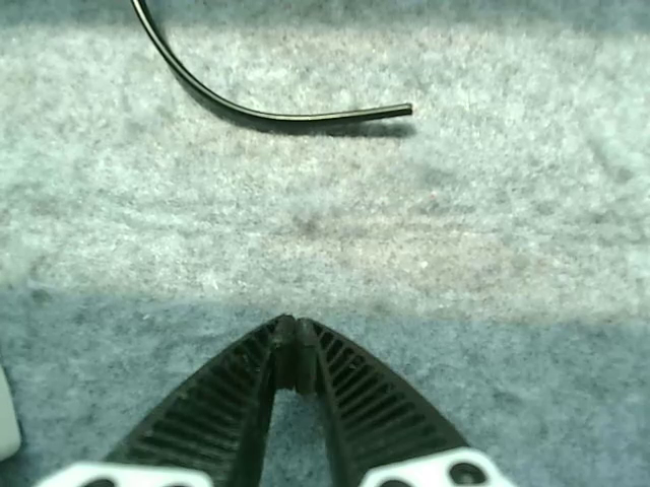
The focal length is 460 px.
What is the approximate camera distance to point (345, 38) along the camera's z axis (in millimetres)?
152

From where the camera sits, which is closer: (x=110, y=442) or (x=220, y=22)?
(x=110, y=442)

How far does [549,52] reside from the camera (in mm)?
146

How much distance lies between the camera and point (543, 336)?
133 millimetres

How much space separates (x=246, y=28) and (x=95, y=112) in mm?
58

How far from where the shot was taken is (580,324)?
0.436 ft

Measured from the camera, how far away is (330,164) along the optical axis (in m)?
0.146

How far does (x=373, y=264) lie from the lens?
0.459 feet

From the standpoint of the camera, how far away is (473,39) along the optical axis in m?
0.149

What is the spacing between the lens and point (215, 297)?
0.142 m

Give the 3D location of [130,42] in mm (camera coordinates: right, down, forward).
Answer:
(-72, -70, 159)

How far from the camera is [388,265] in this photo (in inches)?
5.49

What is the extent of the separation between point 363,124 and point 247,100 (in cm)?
3.9

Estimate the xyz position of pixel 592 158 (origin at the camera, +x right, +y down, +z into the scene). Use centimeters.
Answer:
(7.7, -2.6, 14.0)

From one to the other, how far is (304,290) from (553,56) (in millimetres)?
108

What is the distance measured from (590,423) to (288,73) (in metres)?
0.140

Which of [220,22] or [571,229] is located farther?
[220,22]

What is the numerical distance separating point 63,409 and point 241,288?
6.4cm

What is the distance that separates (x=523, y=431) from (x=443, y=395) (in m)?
0.024

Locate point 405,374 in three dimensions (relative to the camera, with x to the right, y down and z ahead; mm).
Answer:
(19, 38, 134)
